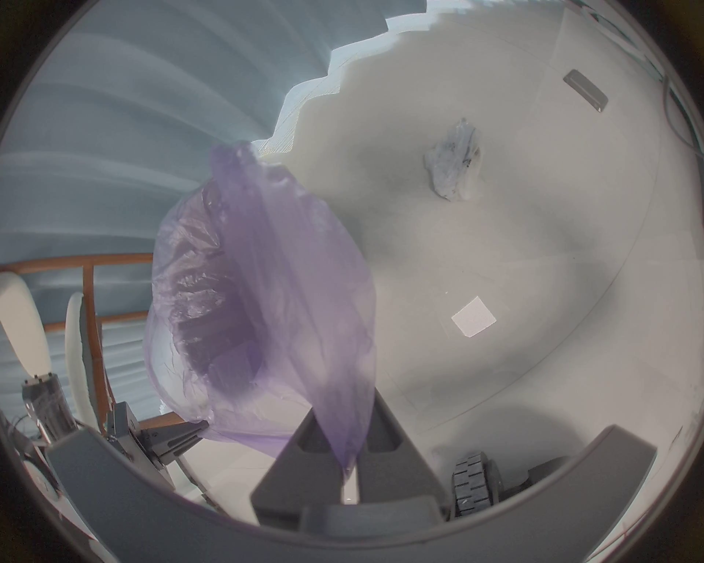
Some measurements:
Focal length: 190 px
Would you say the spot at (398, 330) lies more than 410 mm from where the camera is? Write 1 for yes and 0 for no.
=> 0
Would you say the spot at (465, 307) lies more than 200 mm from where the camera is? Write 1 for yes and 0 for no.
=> 1
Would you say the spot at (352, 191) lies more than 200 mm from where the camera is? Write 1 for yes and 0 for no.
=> 1
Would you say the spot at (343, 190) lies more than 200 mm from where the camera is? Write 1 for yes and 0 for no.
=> 1
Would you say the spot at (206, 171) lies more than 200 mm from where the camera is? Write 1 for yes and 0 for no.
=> 1
